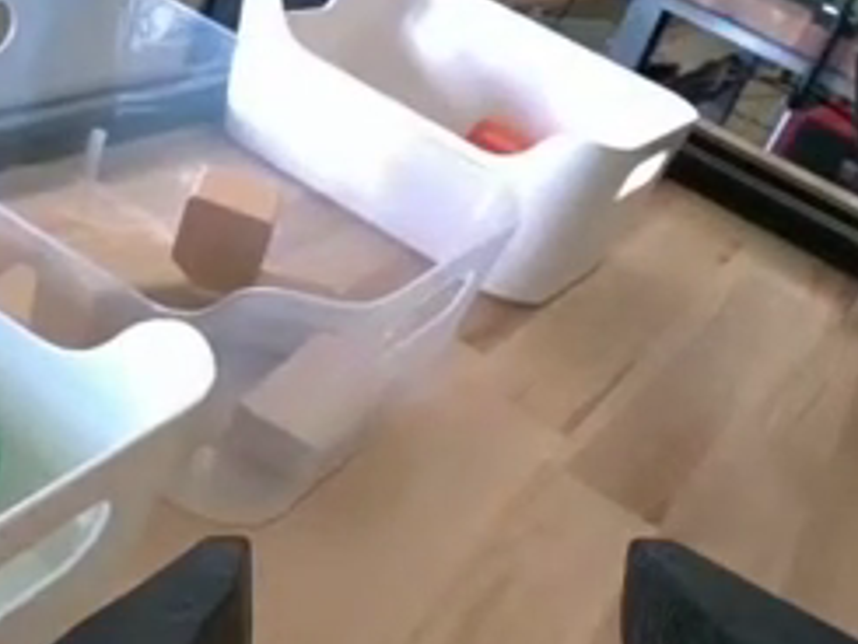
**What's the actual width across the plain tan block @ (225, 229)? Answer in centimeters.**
3 cm.

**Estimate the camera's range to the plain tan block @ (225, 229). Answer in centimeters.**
37 cm.

